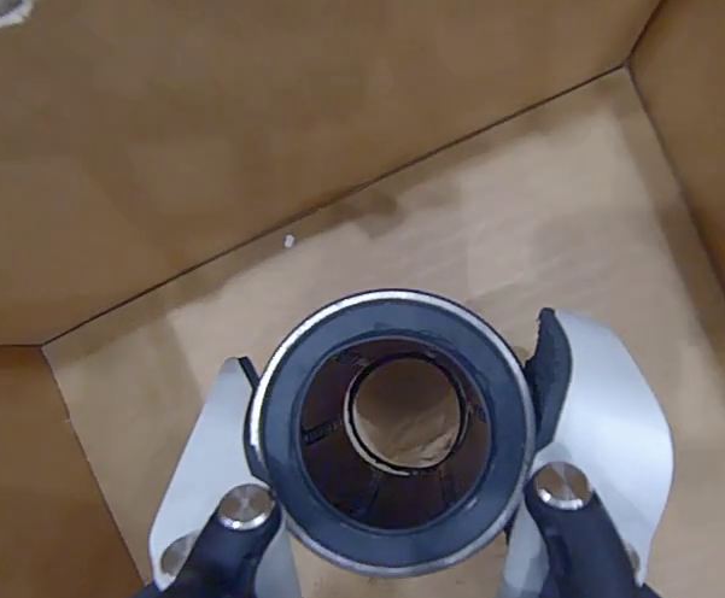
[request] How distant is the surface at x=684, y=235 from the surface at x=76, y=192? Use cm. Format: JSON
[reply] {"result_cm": 16.1}
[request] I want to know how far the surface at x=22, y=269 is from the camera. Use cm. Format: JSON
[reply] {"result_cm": 14.2}
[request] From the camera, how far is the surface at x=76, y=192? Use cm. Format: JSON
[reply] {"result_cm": 11.8}
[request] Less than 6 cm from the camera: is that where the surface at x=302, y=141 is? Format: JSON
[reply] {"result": false}
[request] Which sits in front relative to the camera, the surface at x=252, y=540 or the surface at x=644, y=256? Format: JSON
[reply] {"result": "surface at x=252, y=540"}
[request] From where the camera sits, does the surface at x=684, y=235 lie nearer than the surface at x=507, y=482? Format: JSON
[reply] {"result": false}
